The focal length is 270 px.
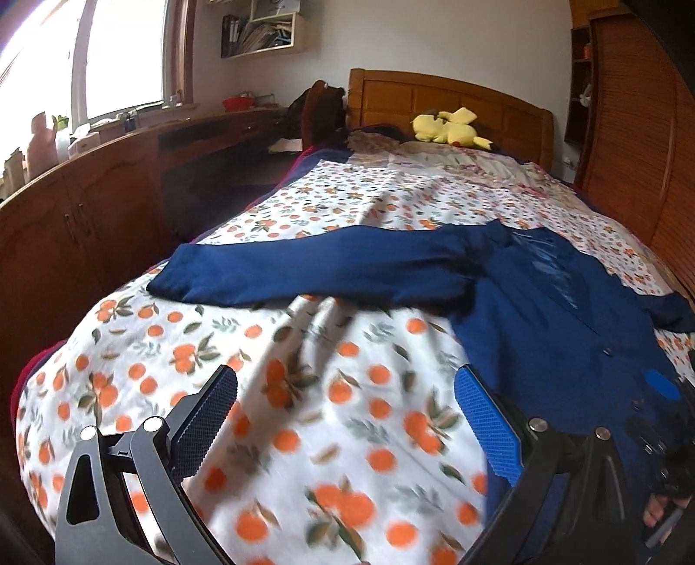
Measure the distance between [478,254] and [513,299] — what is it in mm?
118

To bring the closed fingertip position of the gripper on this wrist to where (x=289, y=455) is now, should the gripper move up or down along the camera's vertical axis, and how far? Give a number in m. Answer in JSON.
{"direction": "down", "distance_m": 0.088}

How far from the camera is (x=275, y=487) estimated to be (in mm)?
148

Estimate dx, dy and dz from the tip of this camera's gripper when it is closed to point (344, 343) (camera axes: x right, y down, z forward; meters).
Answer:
(-0.001, 0.017, 0.141)

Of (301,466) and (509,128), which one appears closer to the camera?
(301,466)

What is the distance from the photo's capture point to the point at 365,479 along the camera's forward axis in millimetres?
158

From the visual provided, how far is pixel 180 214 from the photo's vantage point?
2.955ft

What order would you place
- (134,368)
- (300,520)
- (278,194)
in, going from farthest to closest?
(278,194)
(134,368)
(300,520)

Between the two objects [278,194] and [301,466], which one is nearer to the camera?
[301,466]

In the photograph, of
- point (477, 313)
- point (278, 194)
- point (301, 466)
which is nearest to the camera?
point (301, 466)

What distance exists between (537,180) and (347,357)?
1584 mm

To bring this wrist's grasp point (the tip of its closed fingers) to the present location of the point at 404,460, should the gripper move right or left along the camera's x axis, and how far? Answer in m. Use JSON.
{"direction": "right", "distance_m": 0.045}

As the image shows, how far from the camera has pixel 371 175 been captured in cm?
83.3

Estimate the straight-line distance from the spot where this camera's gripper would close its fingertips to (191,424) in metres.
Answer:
0.079

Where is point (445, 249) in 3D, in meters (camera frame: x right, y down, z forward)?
(0.142, -0.062, 0.363)

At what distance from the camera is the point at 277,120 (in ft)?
4.855

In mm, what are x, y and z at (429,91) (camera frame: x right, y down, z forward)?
(548, -1324, 1334)

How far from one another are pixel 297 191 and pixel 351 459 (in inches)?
25.99

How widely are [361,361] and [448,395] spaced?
3.59 inches

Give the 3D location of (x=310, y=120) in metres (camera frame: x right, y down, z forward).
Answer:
(-0.150, -0.719, 0.944)

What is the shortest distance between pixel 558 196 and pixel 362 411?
4.740 ft

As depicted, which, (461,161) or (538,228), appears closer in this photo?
(538,228)

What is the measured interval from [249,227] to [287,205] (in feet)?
0.453

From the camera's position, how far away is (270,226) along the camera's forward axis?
1.606 ft

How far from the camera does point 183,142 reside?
83.2cm

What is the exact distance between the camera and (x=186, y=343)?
0.849 feet

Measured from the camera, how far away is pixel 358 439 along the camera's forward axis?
0.617ft
